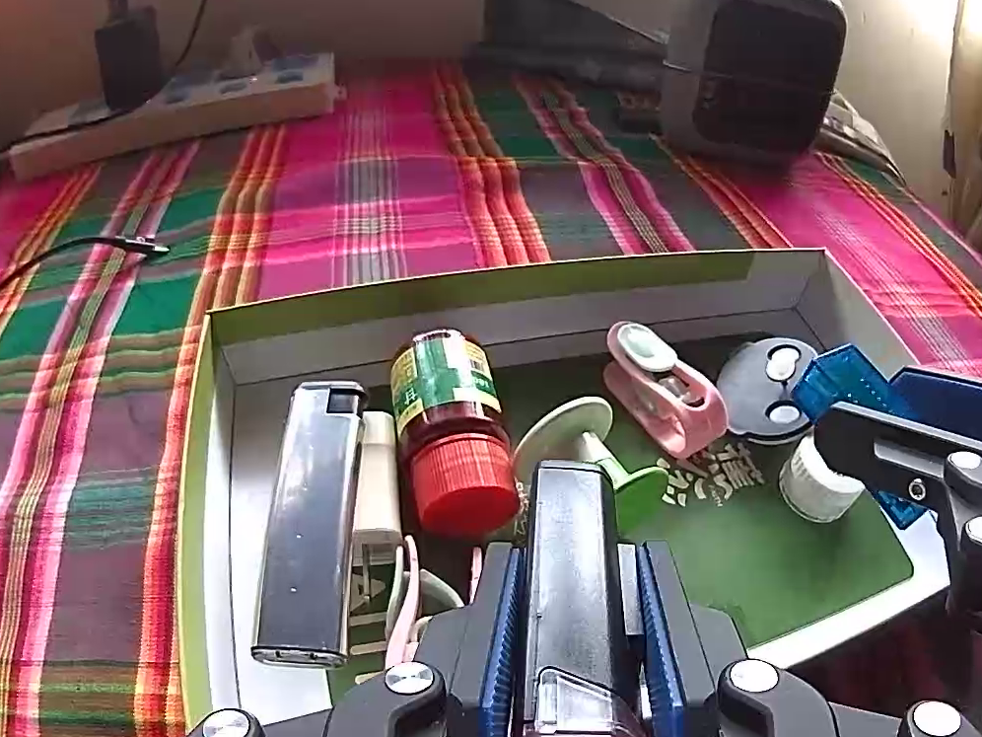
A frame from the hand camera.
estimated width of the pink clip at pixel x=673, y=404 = 2.5 cm
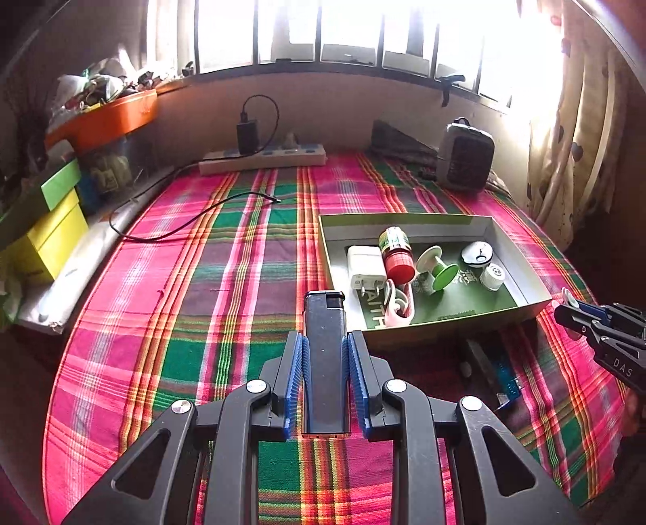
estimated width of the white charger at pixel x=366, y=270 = 3.4 cm
